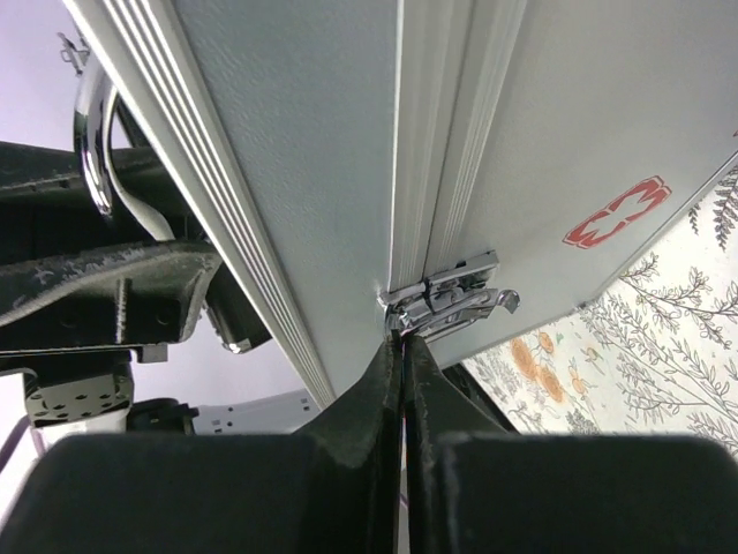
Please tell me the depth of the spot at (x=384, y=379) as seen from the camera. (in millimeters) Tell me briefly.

The spot at (x=384, y=379) is at a depth of 105 mm.

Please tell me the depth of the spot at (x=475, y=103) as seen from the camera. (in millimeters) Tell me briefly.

The spot at (x=475, y=103) is at a depth of 80 mm.

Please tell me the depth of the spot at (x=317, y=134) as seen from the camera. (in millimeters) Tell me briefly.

The spot at (x=317, y=134) is at a depth of 75 mm.

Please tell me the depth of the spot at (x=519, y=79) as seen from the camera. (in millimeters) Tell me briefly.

The spot at (x=519, y=79) is at a depth of 80 mm.

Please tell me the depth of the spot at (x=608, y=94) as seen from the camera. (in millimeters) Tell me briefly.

The spot at (x=608, y=94) is at a depth of 93 mm.

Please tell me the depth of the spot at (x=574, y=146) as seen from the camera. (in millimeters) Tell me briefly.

The spot at (x=574, y=146) is at a depth of 105 mm.

